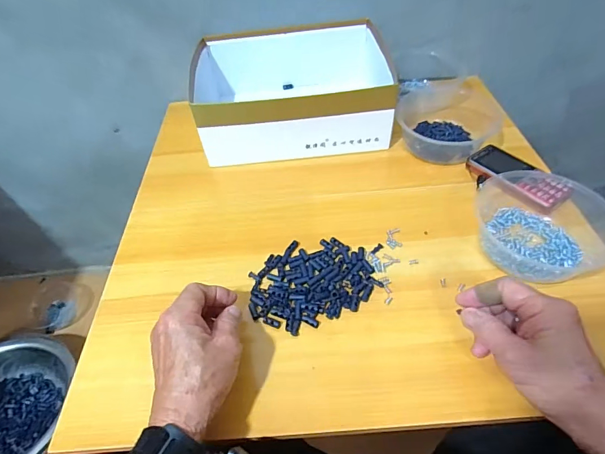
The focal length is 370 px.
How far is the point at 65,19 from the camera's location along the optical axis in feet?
2.08

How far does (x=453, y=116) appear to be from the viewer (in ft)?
2.12

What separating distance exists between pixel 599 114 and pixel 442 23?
493 millimetres

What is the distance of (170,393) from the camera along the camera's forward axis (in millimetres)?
293

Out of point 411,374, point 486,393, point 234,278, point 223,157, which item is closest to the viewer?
point 486,393

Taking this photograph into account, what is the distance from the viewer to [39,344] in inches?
34.35

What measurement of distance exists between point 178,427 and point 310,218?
29.9 cm

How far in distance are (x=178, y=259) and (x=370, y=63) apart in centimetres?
48.9

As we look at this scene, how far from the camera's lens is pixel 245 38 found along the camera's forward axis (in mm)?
666

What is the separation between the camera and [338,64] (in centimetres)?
69.6

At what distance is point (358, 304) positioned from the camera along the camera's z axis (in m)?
0.41

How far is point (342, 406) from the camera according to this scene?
352 millimetres

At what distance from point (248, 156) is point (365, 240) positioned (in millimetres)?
236

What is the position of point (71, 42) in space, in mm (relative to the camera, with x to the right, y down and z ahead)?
(-407, -326, 660)

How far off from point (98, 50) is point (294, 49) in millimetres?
349

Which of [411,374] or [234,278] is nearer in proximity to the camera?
[411,374]

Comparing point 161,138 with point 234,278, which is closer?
point 234,278

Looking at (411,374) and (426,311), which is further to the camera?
(426,311)

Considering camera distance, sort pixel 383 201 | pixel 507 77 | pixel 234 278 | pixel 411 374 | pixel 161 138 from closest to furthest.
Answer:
pixel 411 374
pixel 234 278
pixel 383 201
pixel 161 138
pixel 507 77

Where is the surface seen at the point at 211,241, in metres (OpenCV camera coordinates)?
(-0.120, 0.020, 0.492)

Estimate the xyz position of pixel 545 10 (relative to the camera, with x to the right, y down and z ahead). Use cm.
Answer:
(43.7, -38.9, 67.4)

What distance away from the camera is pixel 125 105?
734mm

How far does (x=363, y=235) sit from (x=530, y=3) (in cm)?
55.2
